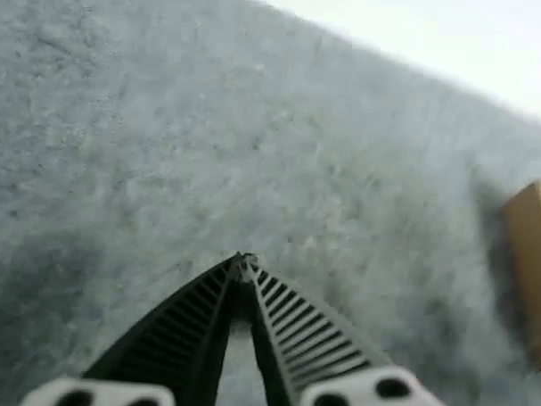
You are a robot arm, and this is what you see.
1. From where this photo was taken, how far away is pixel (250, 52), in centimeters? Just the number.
33.6
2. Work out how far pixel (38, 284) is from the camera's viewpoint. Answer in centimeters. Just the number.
16.6
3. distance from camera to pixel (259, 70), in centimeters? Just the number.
32.5
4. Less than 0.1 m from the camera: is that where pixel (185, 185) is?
No
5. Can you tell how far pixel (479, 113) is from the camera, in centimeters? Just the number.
44.8
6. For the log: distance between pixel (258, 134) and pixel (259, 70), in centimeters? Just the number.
7.5
